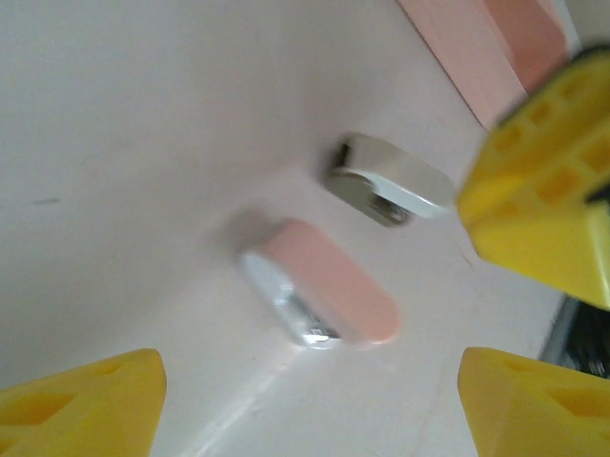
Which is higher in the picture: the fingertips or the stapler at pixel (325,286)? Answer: the stapler at pixel (325,286)
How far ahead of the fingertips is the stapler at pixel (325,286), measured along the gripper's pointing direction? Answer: 5.3 centimeters
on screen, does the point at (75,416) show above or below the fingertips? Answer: below
